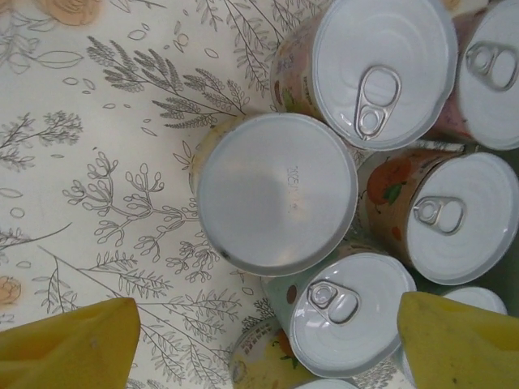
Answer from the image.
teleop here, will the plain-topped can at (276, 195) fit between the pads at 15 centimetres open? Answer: Yes.
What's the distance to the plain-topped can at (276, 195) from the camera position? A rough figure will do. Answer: Somewhere near 14 centimetres.
